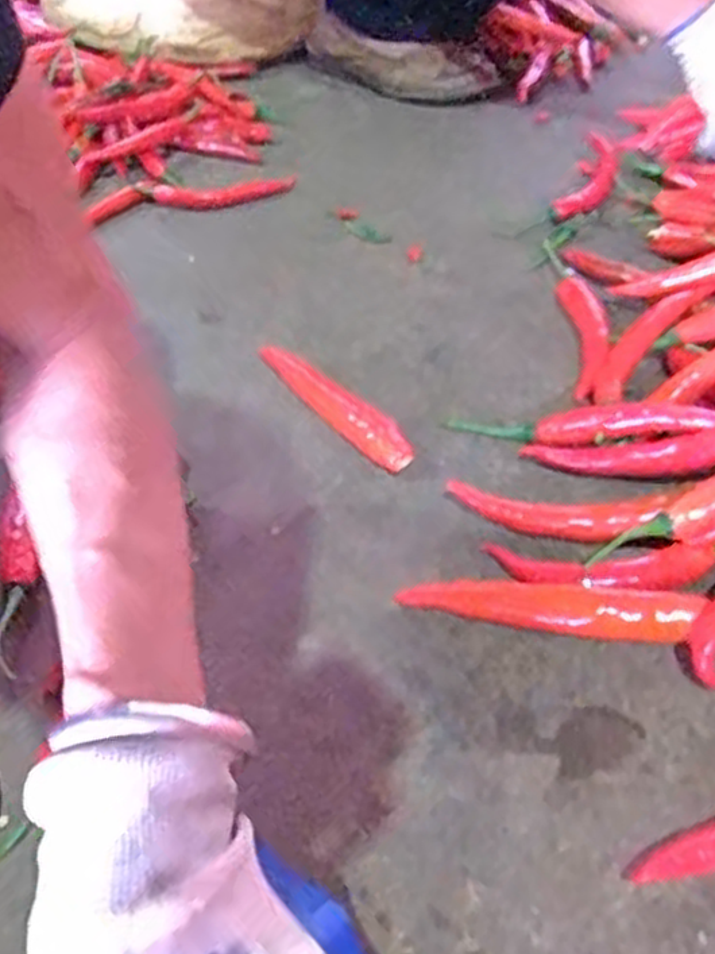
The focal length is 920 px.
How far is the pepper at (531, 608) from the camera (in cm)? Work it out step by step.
Edges: (394, 596), (695, 620)
Physical size ≈ 14.2 cm
Size in the image = sqrt((695 - 394)^2 + (620 - 596)^2) = 302 px
Depth = focal length * physical size / size in the image = 920 * 14.2 / 302 = 43.3 cm
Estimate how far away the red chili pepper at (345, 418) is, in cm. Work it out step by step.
Edges: (265, 346), (408, 465)
Physical size ≈ 11.4 cm
Size in the image = sqrt((408 - 265)^2 + (465 - 346)^2) = 186 px
Depth = focal length * physical size / size in the image = 920 * 11.4 / 186 = 56.4 cm
